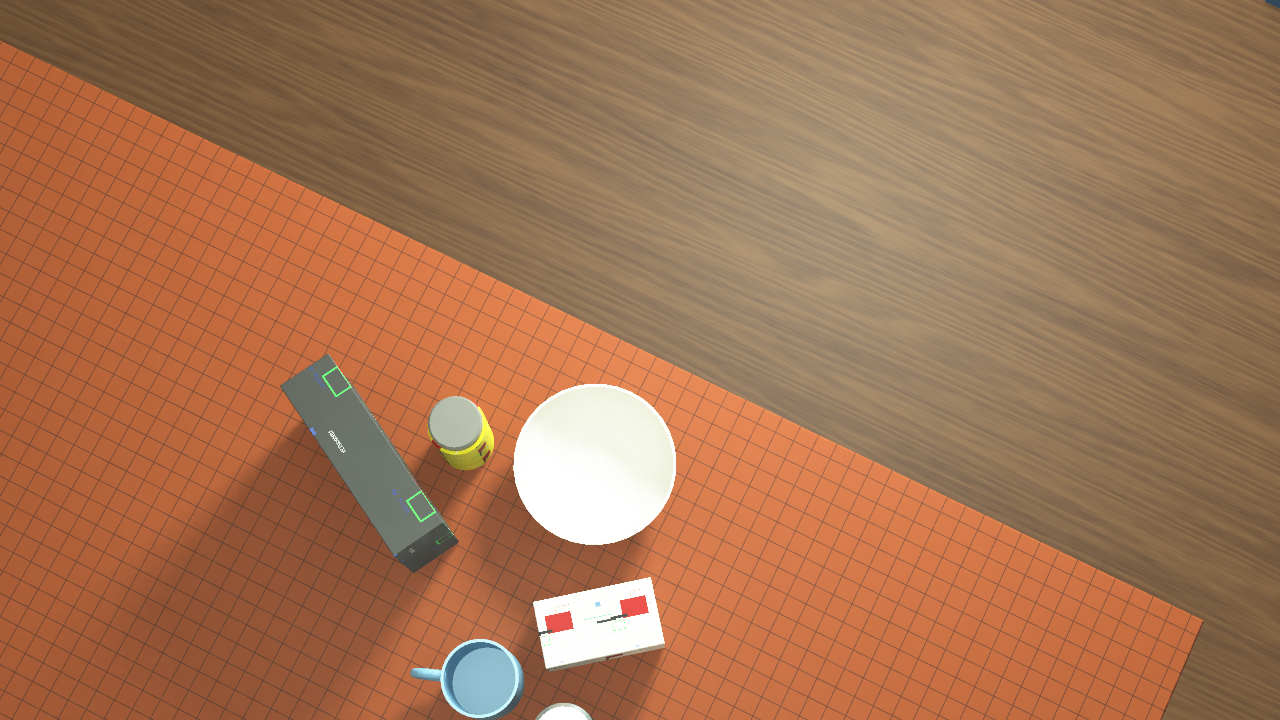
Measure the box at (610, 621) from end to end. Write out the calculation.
True size ≈ 12.4 cm
Edge pixels: (540, 637), (657, 612)
Size in pixels = sqrt((657 - 540)^2 + (637 - 612)^2) = 120 px
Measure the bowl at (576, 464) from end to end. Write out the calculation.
True size ≈ 17.3 cm
Edge pixels: (514, 464), (675, 464)
Size in pixels = 675 - 514 = 161 px
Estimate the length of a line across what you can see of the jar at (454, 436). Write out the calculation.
True size ≈ 5.8 cm
Edge pixels: (437, 448), (484, 417)
Size in pixels = sqrt((484 - 437)^2 + (448 - 417)^2) = 56 px
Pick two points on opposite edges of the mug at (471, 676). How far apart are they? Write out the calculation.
True size ≈ 8.1 cm
Edge pixels: (450, 704), (497, 643)
Size in pixels = sqrt((497 - 450)^2 + (704 - 643)^2) = 77 px
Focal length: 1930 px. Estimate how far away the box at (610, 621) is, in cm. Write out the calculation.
Depth = focal length * true size / size in pixels = 1930 * 12.4 / 120 = 199.4 cm
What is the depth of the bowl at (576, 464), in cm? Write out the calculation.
Depth = focal length * true size / size in pixels = 1930 * 17.3 / 161 = 207.4 cm
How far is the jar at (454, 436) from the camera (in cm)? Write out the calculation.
Depth = focal length * true size / size in pixels = 1930 * 5.8 / 56 = 199.9 cm
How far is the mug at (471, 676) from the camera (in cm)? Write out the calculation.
Depth = focal length * true size / size in pixels = 1930 * 8.1 / 77 = 203.0 cm
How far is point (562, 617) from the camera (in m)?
2.010
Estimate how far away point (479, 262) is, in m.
2.935
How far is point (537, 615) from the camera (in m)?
2.010
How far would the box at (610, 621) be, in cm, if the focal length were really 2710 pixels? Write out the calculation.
Depth = focal length * true size / size in pixels = 2710 * 12.4 / 120 = 280.0 cm
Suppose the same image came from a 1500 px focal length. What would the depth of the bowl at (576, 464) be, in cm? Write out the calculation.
Depth = focal length * true size / size in pixels = 1500 * 17.3 / 161 = 161.2 cm
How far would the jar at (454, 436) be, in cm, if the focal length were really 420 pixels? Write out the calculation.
Depth = focal length * true size / size in pixels = 420 * 5.8 / 56 = 43.5 cm
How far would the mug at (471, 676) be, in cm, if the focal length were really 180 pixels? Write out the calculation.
Depth = focal length * true size / size in pixels = 180 * 8.1 / 77 = 18.9 cm
